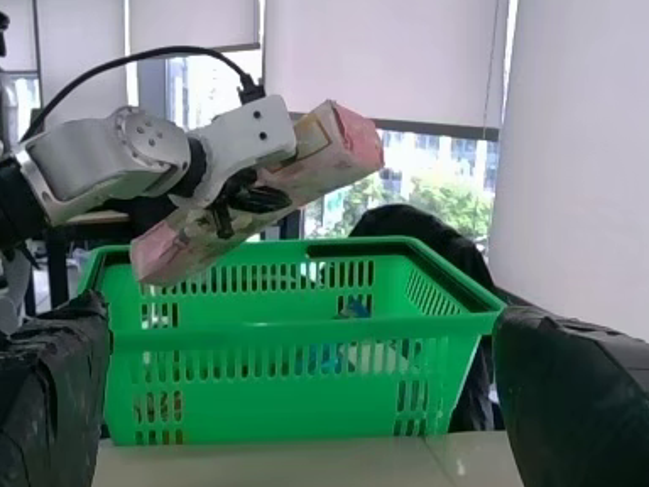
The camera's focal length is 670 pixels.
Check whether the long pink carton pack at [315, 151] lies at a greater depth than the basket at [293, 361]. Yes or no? No
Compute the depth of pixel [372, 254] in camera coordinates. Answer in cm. Around 85.8 cm
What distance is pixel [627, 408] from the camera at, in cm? Around 7.2 cm
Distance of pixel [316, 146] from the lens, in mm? Around 478 mm
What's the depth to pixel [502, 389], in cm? Around 10.0 cm
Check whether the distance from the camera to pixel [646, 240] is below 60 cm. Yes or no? No
